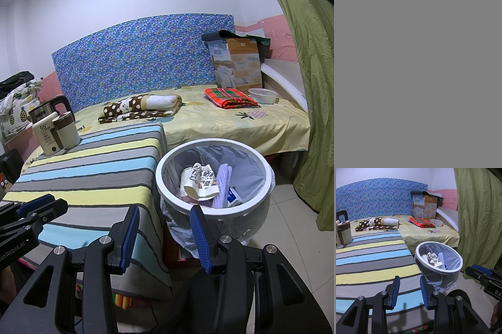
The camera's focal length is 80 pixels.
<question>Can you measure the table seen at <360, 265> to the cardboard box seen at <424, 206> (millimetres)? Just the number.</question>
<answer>1242</answer>
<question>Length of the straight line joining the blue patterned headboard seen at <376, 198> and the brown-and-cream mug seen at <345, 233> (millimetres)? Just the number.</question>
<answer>1177</answer>
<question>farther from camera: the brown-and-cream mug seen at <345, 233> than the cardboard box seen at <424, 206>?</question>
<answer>nope</answer>
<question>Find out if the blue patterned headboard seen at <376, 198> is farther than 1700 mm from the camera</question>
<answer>nope</answer>
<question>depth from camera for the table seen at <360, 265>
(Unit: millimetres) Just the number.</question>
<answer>228</answer>
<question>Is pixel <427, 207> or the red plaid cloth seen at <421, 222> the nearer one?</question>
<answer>red plaid cloth seen at <421, 222></answer>
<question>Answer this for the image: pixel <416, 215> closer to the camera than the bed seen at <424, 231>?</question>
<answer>nope</answer>
